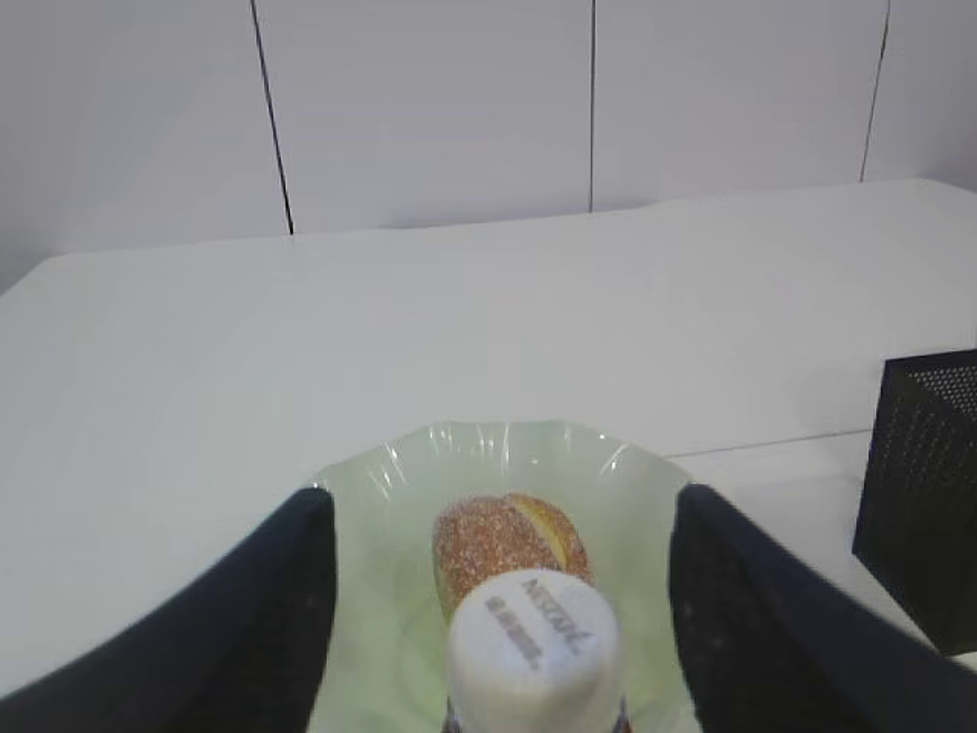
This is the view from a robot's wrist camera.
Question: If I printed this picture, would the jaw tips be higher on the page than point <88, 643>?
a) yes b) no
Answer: a)

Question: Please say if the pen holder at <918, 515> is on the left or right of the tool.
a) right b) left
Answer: a)

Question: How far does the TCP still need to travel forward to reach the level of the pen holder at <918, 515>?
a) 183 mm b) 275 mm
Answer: a)

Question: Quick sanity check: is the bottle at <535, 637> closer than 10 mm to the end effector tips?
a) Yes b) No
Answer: b)

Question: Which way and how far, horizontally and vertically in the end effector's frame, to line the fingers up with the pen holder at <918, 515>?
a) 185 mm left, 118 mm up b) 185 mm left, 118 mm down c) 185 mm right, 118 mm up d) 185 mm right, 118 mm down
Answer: d)

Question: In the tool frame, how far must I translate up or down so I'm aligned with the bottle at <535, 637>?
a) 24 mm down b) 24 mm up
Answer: a)

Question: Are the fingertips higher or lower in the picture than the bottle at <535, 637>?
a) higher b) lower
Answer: a)

